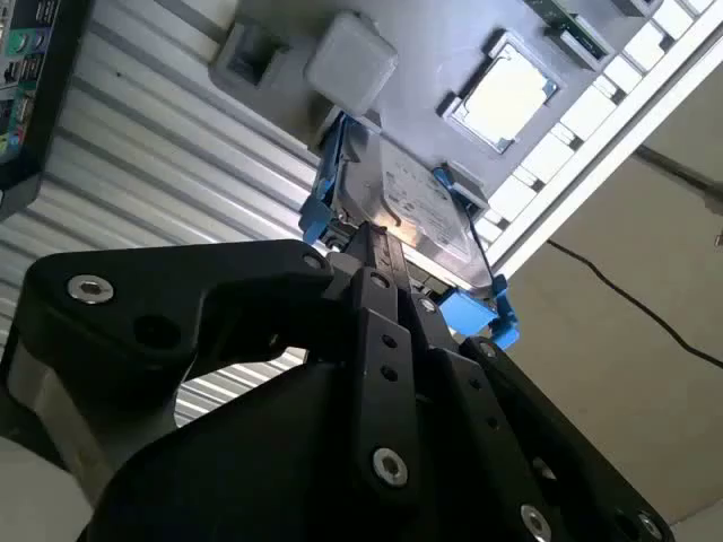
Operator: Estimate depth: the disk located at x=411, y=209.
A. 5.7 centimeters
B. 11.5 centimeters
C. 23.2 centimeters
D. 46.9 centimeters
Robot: C
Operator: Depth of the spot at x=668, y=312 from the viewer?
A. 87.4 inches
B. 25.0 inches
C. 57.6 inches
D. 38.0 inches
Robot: C
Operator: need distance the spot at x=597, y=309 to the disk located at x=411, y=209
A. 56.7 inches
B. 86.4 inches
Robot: A
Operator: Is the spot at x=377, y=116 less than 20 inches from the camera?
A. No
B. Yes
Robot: B
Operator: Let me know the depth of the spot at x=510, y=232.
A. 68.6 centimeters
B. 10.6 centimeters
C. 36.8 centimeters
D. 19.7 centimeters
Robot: C
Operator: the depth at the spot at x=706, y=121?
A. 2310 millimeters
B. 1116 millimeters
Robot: B
